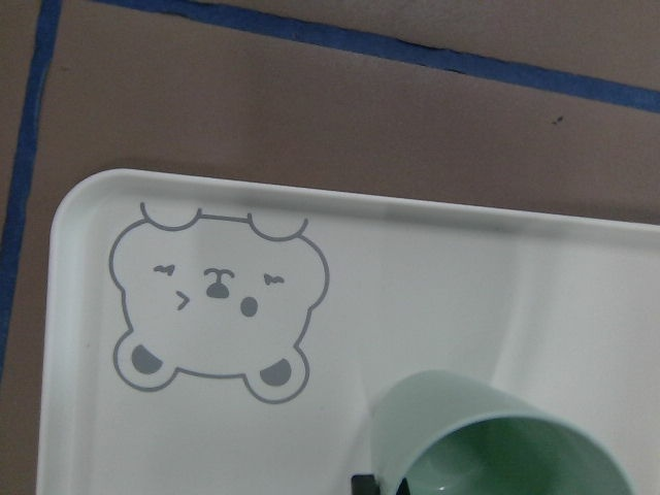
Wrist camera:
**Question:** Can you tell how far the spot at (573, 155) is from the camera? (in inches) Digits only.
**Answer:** 8.8

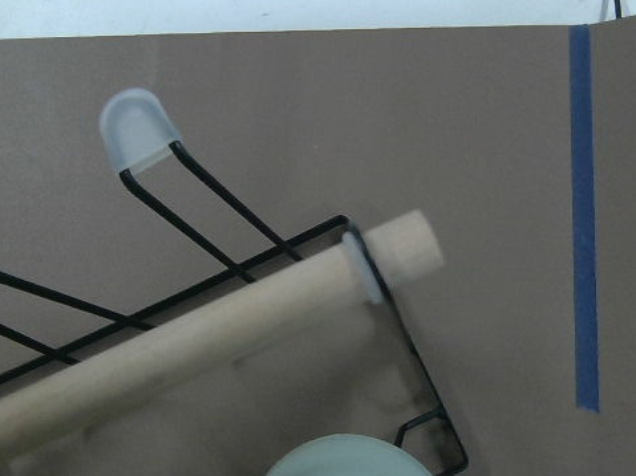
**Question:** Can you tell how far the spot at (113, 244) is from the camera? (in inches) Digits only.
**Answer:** 13.4

